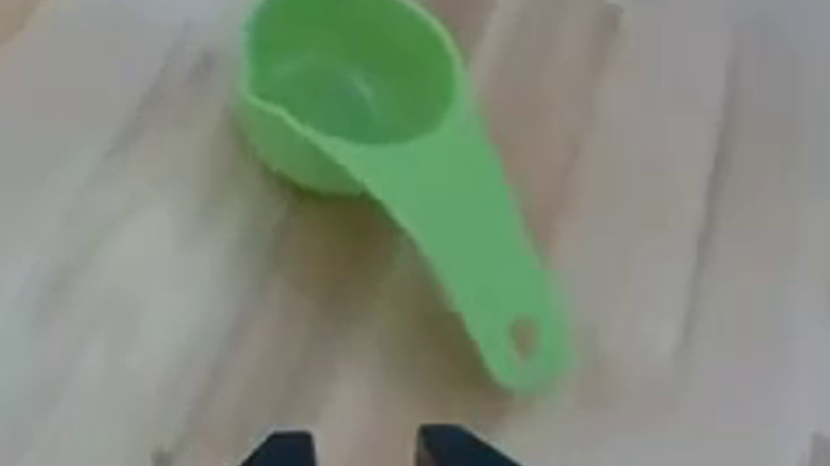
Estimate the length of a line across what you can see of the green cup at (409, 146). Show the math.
Real size ≈ 12.0 cm
Endpoints: (257, 3), (556, 284)
Size in the image = √((556 − 257)² + (284 − 3)²) = 410 px
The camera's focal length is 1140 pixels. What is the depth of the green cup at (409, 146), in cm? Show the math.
Distance from the camera = focal length × real size ÷ size in the image = 1140 × 12.0 ÷ 410 = 33.4 cm
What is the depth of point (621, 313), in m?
0.35
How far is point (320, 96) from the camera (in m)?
0.35
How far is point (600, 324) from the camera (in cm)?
34.3
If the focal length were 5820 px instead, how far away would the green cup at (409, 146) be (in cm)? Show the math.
Distance from the camera = focal length × real size ÷ size in the image = 5820 × 12.0 ÷ 410 = 170.3 cm
